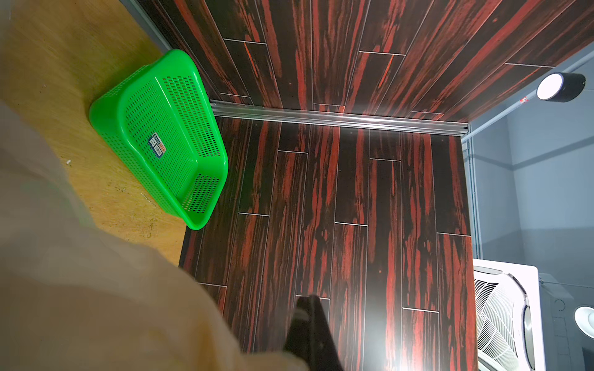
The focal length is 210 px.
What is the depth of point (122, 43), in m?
0.411
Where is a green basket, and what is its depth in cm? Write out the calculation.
Pixel: (151, 117)
Edge pixels: (135, 175), (211, 111)
Size in the image = sqrt((211 - 135)**2 + (175 - 111)**2) = 99 px
Physical size ~ 24.0 cm
Depth = focal length * physical size / size in the image = 210 * 24.0 / 99 = 50.9 cm
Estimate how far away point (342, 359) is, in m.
0.633
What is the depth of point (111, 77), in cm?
39.5
